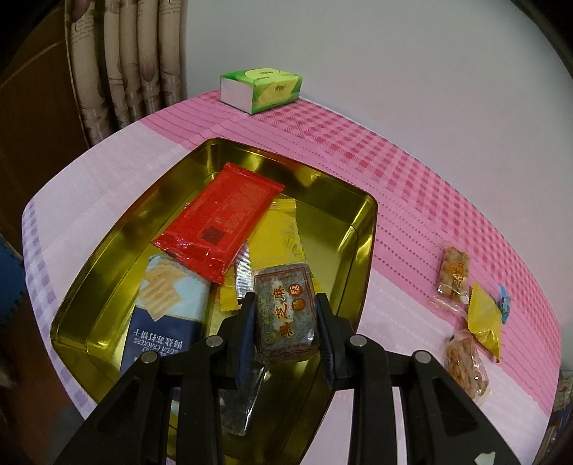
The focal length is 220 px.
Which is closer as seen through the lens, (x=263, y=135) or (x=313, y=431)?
(x=313, y=431)

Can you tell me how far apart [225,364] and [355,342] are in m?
0.049

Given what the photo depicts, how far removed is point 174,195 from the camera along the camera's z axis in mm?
178

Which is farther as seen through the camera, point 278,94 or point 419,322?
point 278,94

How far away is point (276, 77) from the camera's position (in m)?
0.312

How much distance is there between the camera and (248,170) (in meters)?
0.196

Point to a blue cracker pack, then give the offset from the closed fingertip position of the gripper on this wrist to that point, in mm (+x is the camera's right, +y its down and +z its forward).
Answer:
(165, 315), offset (-84, 13, 1)

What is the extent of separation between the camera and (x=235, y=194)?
0.177 m

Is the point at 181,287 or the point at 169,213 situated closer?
the point at 181,287

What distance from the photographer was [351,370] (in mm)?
66

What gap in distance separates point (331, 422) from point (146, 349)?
0.143m

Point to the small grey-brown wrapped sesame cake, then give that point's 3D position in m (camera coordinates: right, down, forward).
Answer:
[287, 311], at (0.001, 0.033, 0.103)

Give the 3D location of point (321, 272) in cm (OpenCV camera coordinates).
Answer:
(3.1, 2.5, 19.0)

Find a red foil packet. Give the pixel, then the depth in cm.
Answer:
(218, 229), 15.6 cm

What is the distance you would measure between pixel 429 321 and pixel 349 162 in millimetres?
233

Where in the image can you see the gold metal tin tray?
(362, 247)

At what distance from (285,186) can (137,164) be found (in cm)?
20.2

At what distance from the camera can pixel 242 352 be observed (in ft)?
0.245

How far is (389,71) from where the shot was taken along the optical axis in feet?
0.895

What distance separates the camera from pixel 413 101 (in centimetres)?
28.6

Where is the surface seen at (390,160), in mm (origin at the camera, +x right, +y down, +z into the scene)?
(179, -142, 326)
